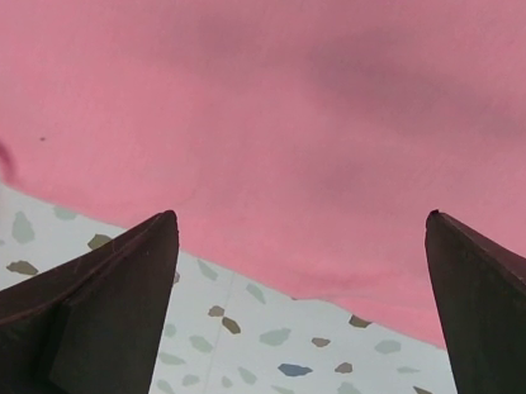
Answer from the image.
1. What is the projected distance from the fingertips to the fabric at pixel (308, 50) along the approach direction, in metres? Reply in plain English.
0.080 m from the fingertips.
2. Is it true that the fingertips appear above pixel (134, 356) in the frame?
Yes.
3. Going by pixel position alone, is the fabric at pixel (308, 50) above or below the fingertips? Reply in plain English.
The fabric at pixel (308, 50) appears above the fingertips in the picture.
